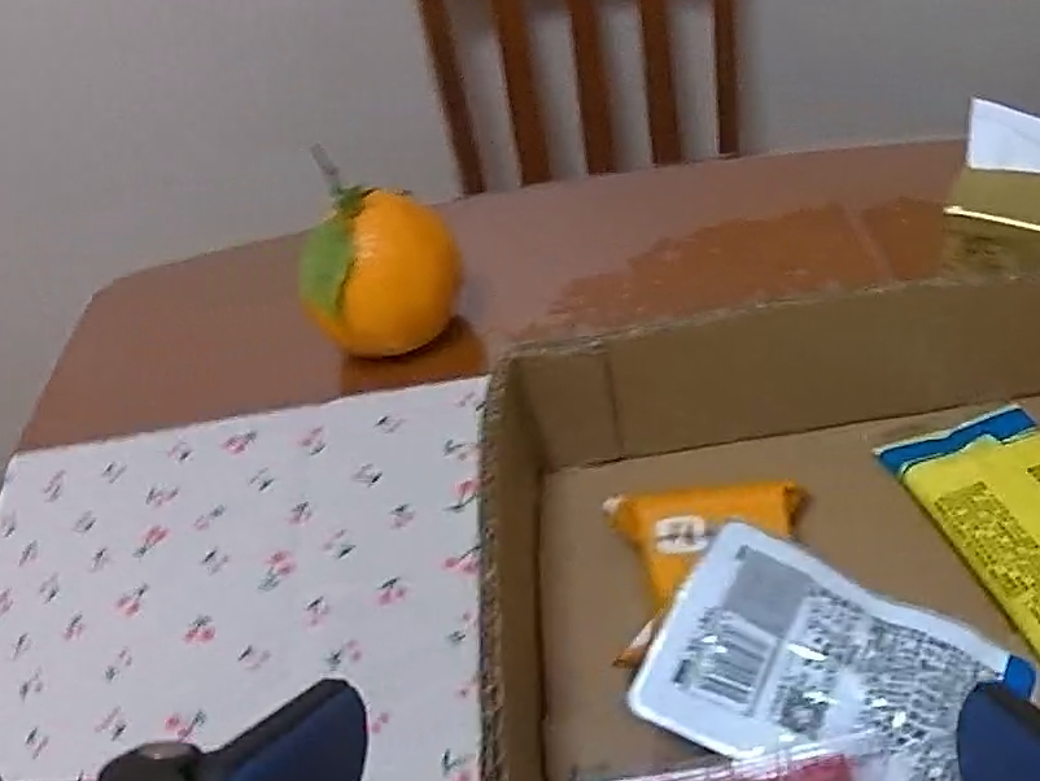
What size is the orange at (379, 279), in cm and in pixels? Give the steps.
Actual size: about 8.0 cm
Opposite edges: (379, 190), (379, 356)
Size in the image = 356 - 190 = 166 px
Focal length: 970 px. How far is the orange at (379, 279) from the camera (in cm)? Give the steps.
Distance from the camera = focal length * actual size / size in the image = 970 * 8.0 / 166 = 46.7 cm
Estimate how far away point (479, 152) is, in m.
1.123
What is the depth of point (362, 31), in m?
1.080
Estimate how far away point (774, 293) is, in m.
0.484
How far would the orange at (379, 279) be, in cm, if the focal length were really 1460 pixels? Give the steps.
Distance from the camera = focal length * actual size / size in the image = 1460 * 8.0 / 166 = 70.4 cm
